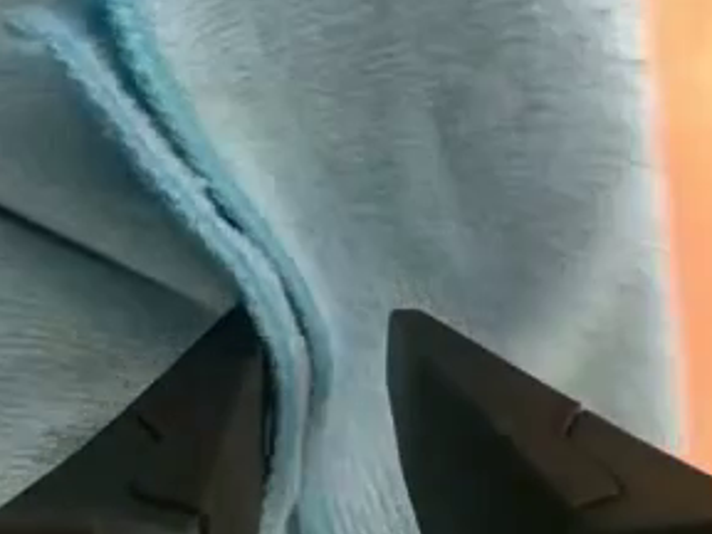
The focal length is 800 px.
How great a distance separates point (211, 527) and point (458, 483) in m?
0.034

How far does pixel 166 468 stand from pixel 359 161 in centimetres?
7.1

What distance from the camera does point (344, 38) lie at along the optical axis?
0.121 metres

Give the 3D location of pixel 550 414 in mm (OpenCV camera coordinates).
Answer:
(18, 14, 78)

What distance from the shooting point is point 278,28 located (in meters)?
0.119

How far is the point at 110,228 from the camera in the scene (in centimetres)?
11.8

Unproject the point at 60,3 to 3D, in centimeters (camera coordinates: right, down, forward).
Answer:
(-4.4, -4.0, 11.4)

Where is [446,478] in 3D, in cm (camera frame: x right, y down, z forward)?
(0.9, 2.2, 8.8)

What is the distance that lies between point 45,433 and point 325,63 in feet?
0.228

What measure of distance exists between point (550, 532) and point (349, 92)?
0.076 m

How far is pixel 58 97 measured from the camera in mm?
115

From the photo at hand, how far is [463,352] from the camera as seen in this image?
3.65 inches

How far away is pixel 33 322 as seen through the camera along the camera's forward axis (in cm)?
11.7

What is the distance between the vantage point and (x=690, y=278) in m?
0.144

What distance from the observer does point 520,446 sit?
0.071 meters

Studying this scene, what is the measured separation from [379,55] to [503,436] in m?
0.069

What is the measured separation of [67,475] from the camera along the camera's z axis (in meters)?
0.061
